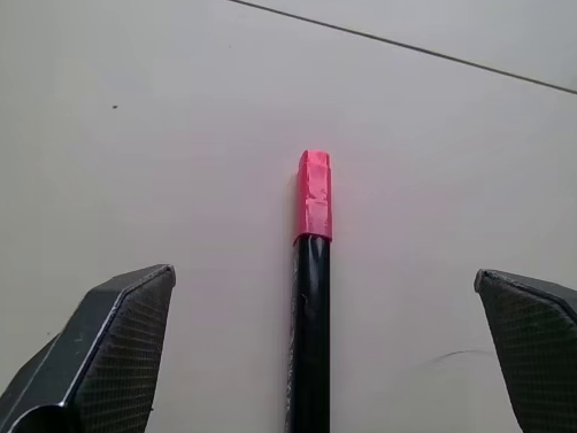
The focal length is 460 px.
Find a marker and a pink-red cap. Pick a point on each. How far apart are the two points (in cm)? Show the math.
Marker: pixel (309, 363), depth: about 11.6 cm
Pink-red cap: pixel (312, 198), depth: about 13.7 cm
Offset across the image: about 4.5 cm
Depth offset = 13.7 - 11.6 = 2.1 cm
Straight-line distance = sqrt(offset across the image^2 + depth offset^2) = sqrt(4.5^2 + 2.1^2) = 5.0 cm
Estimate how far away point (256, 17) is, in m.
0.186
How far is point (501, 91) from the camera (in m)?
0.180
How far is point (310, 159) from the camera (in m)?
0.144
